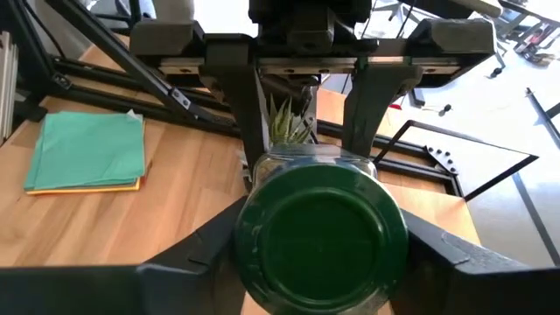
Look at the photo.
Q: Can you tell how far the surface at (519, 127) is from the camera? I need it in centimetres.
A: 224.7
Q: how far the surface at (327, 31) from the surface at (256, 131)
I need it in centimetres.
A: 6.1
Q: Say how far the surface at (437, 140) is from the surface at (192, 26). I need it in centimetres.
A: 61.0
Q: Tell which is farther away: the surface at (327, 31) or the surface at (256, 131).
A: surface at (256, 131)
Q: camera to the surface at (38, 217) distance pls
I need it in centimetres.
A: 34.3
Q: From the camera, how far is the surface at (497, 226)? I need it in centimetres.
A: 159.9
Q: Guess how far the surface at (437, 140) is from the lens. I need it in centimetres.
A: 61.6
